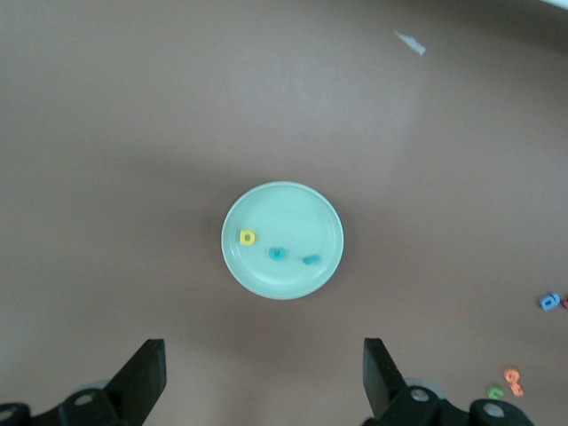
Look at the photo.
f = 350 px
- Compute the depth of the spot at [82, 69] in camera coordinates. Tell me briefly.
- Around 51.3 centimeters.
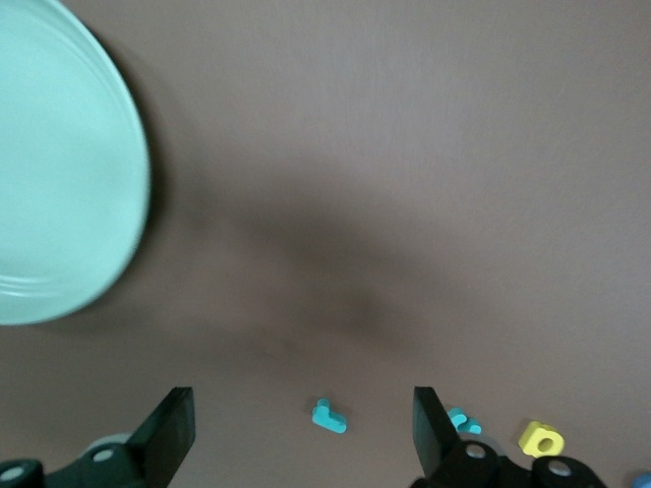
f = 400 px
- Compute the depth of the spot at [277, 362] in camera coordinates. Tell me briefly.
- Around 27.3 centimeters.
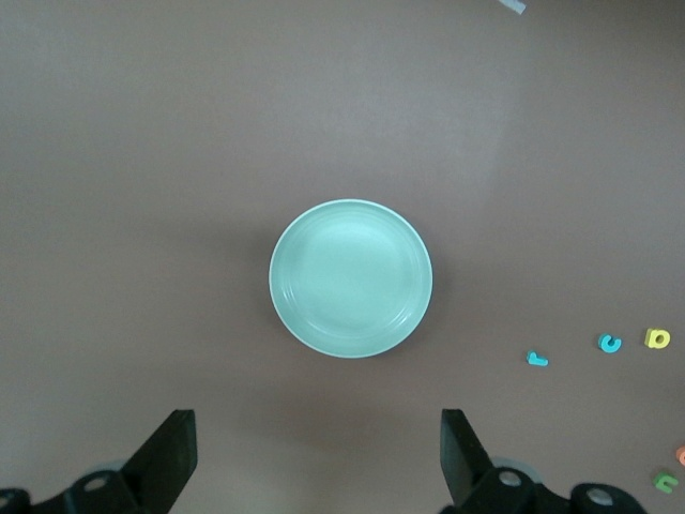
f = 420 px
- Compute the depth of the spot at [521, 338] in camera coordinates. Tell me briefly.
- Around 53.4 centimeters.
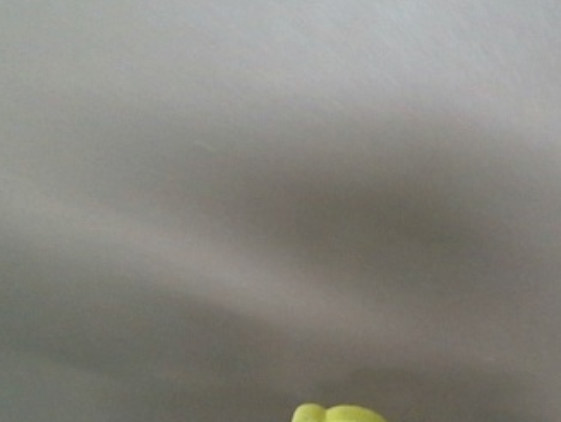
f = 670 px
- Compute the depth of the spot at [460, 283] in camera coordinates. Tell me briefly.
- Around 19.4 centimeters.
